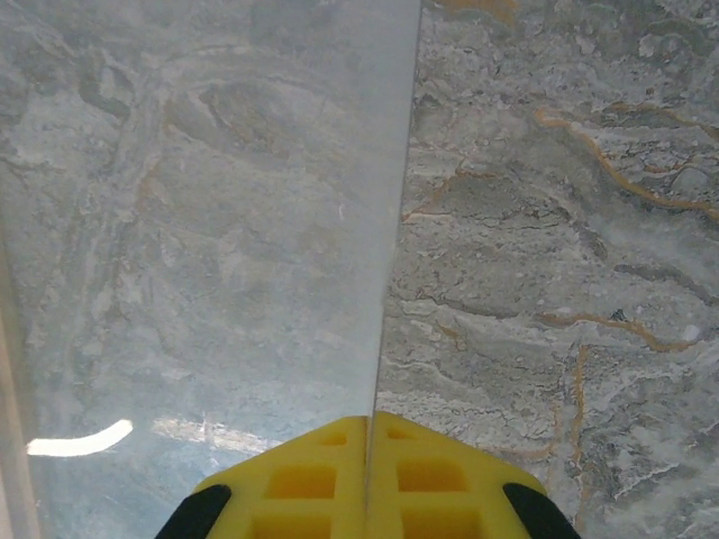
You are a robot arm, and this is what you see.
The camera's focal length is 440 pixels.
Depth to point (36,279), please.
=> Approximately 19.5 centimetres
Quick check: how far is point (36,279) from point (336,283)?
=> Approximately 14.1 centimetres
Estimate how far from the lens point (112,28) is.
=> Approximately 16.4 centimetres
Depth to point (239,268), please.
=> Approximately 16.9 centimetres
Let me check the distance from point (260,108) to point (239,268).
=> Approximately 6.0 centimetres
